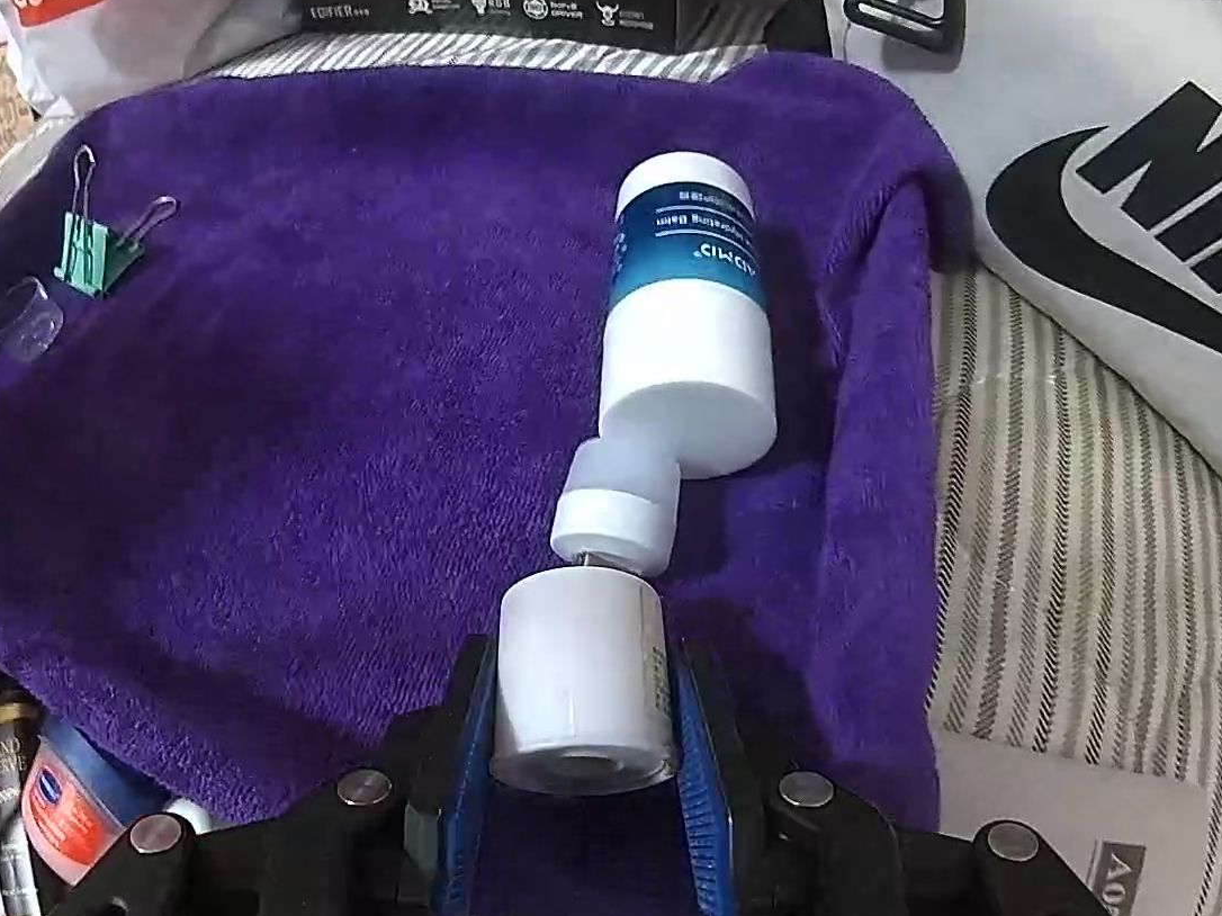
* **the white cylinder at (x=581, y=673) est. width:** 3 cm
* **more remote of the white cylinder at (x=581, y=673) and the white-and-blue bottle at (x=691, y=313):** the white-and-blue bottle
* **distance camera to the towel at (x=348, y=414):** 17 cm
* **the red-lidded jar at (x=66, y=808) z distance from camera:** 10 cm
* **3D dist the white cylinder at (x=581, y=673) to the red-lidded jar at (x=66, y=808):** 12 cm
